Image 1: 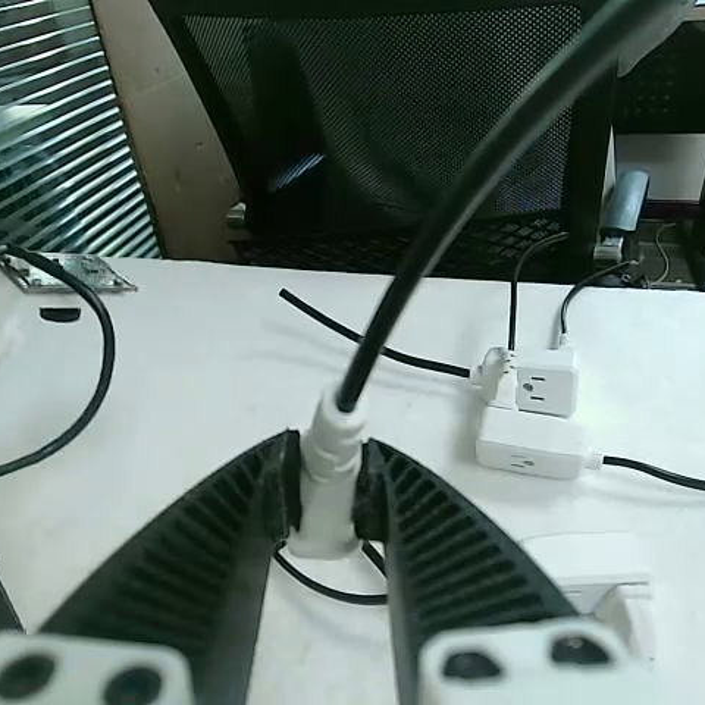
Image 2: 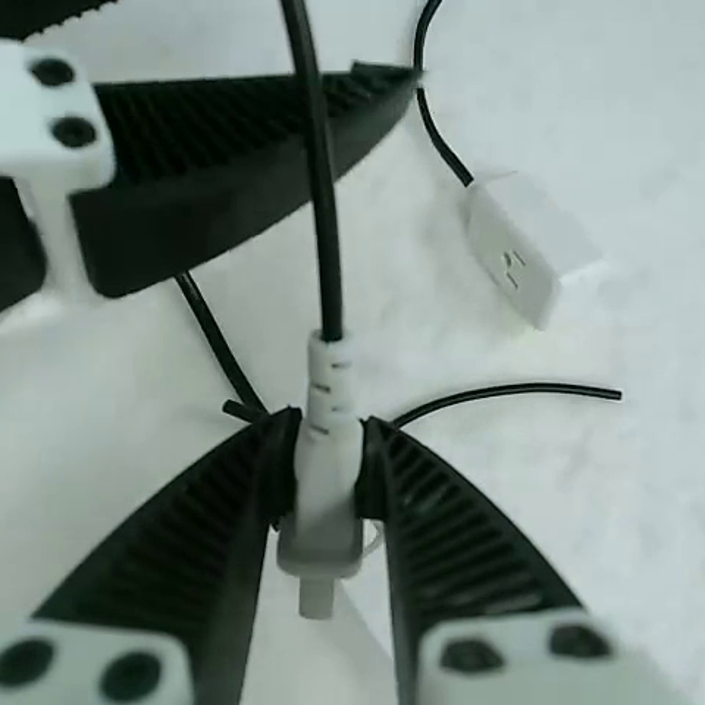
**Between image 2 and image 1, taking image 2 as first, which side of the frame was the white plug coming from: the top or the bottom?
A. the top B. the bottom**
A

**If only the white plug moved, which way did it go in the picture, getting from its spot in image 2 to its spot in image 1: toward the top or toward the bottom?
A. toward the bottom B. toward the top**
A

